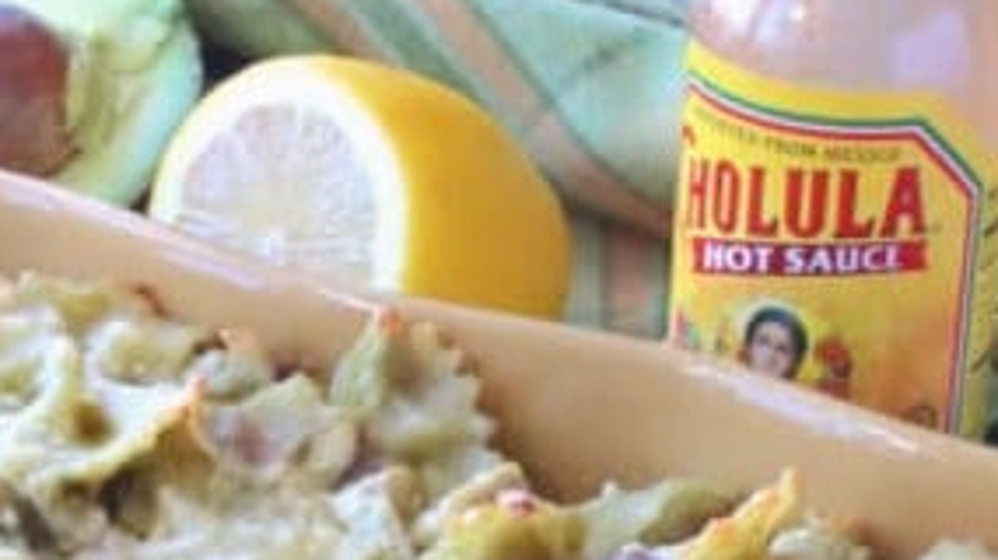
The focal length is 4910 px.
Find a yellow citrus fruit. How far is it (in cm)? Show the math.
Location: (369, 183)
Edge pixels: (176, 131), (569, 243)
Apparent span = √((569 - 176)² + (243 - 131)²) = 409 px
Real span ≈ 6.8 cm
Distance from the camera = focal length × real span / apparent span = 4910 × 6.8 / 409 = 81.6 cm
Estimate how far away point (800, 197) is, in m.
0.74
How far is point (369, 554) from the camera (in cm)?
73.3
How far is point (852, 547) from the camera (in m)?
0.73
